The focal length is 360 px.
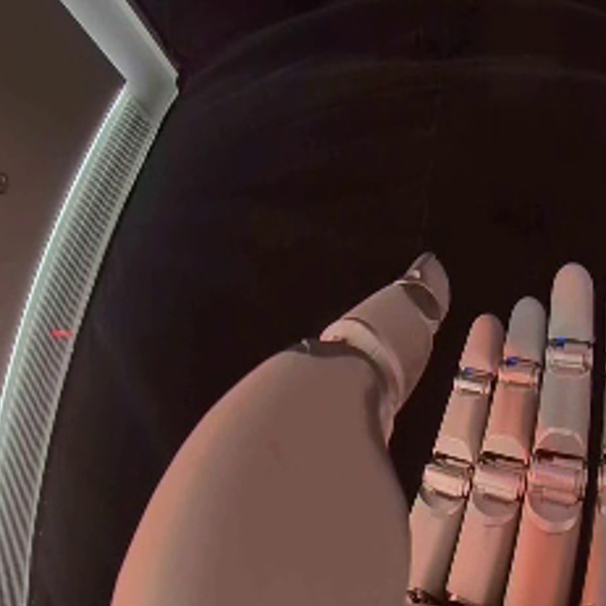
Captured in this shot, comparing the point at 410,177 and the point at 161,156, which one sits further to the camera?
the point at 161,156

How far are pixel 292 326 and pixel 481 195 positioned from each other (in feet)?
1.25

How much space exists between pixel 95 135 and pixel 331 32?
1026 mm

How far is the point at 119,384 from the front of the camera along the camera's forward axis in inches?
37.89

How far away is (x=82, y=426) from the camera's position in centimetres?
102.4

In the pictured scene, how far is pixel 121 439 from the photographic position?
2.857 feet

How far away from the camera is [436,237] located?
1.839 ft

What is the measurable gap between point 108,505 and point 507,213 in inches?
41.32

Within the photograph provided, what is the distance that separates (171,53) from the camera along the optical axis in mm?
1594

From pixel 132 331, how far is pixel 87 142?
0.82 m

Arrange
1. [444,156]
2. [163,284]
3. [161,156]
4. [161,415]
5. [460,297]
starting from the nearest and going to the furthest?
[460,297] < [444,156] < [161,415] < [163,284] < [161,156]

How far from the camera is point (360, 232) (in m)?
0.65

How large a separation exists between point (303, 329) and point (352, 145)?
0.35 m

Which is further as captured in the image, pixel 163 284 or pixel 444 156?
pixel 163 284

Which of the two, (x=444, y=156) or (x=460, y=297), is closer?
(x=460, y=297)

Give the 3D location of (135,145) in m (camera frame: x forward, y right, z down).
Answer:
(1.524, -0.763, -0.584)

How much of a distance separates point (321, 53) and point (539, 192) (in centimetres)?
76.6

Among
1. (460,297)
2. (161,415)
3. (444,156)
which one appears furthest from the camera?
(161,415)

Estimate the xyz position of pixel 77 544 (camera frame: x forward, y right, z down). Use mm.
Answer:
(862, -707, 523)

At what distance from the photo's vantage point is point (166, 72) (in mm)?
1608

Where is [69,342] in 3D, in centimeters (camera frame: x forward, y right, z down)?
(122.2, -88.9, 7.7)

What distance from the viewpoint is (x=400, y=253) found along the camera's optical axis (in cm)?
58.8

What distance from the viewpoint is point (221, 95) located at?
1.30 m
